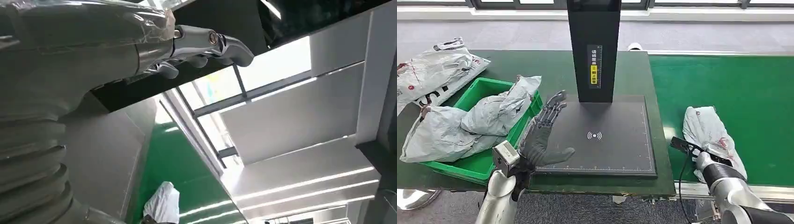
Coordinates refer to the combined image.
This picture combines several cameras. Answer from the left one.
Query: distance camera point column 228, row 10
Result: 0.35 metres
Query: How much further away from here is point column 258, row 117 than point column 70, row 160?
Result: 2.47 metres
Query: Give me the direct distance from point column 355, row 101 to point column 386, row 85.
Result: 0.35 metres
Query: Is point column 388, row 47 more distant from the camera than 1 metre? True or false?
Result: true
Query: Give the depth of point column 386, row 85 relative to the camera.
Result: 2.48 metres
